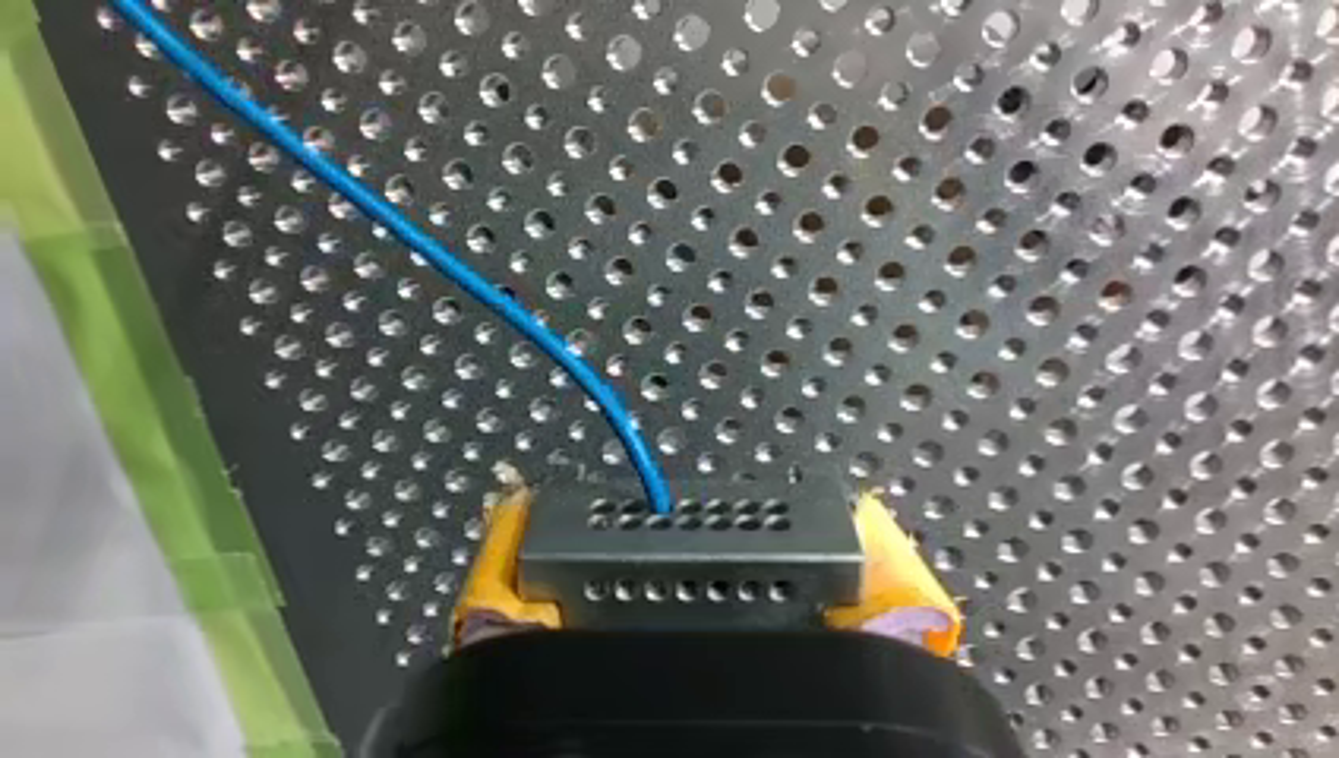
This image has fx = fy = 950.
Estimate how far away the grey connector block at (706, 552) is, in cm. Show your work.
Real span ≈ 3.9 cm
Opposite edges: (522, 552), (860, 552)
Apparent span = 860 - 522 = 338 px
Depth = focal length · real span / apparent span = 950 · 3.9 / 338 = 11.0 cm
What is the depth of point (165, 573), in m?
0.38
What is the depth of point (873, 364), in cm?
29.8
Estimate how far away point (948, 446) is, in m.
0.30
